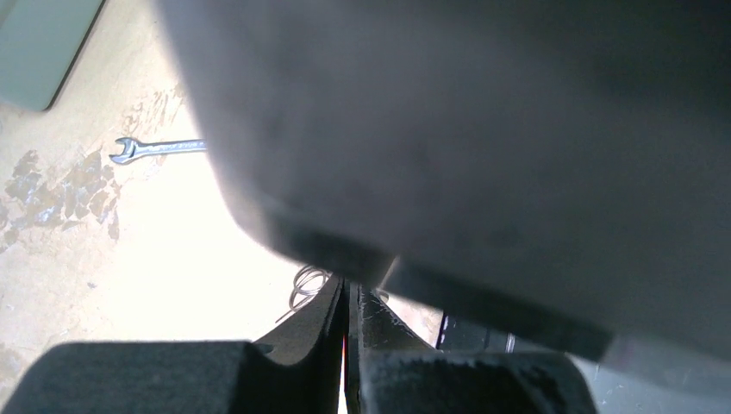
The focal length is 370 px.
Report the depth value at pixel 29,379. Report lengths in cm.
3.2 cm
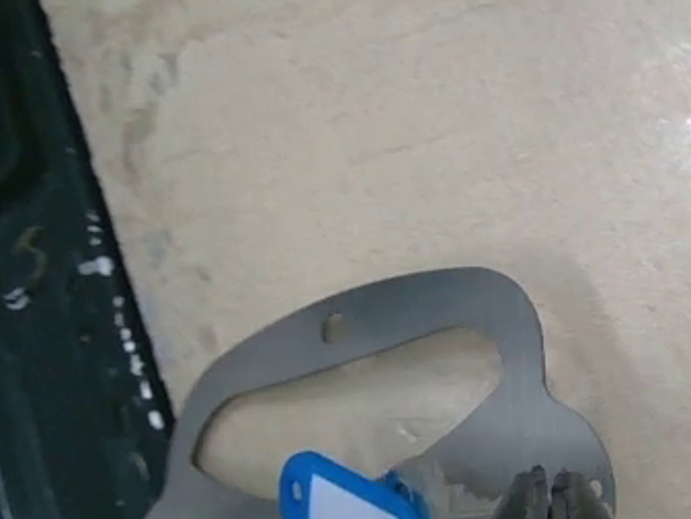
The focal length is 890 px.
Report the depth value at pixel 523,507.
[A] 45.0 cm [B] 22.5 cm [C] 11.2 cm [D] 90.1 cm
C
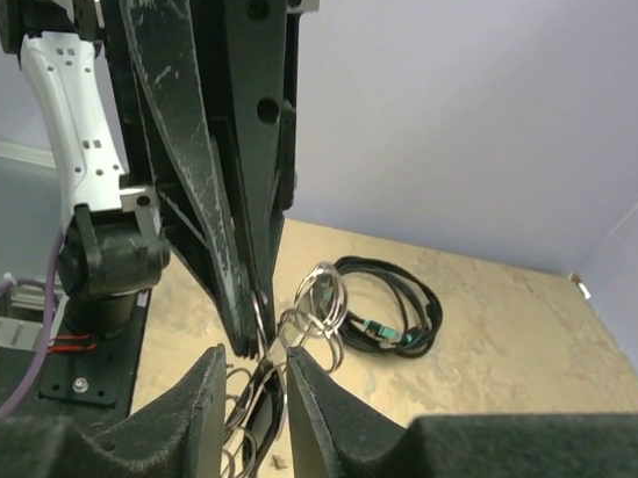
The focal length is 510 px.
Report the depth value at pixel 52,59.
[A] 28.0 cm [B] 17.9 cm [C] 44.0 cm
C
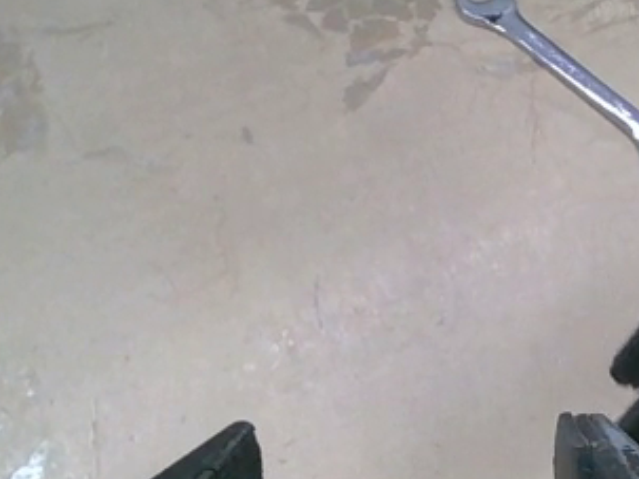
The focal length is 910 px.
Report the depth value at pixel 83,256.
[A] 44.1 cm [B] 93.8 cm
A
